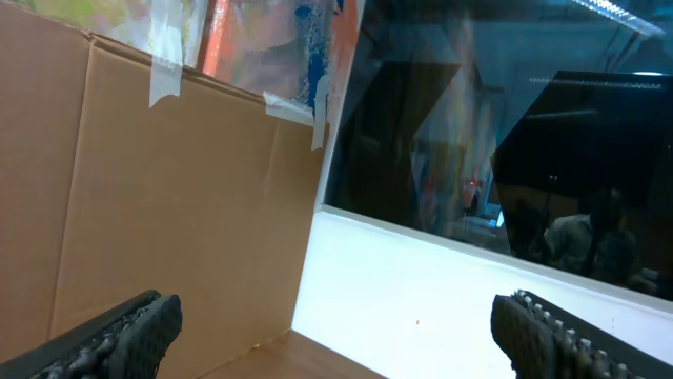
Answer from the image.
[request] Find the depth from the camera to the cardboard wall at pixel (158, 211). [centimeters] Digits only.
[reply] 54.7
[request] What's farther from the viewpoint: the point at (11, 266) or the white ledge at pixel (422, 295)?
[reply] white ledge at pixel (422, 295)
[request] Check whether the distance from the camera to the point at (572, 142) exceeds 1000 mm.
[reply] no
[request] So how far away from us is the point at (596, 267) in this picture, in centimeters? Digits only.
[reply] 69.4
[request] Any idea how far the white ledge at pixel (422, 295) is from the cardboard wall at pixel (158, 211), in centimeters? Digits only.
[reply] 60.8
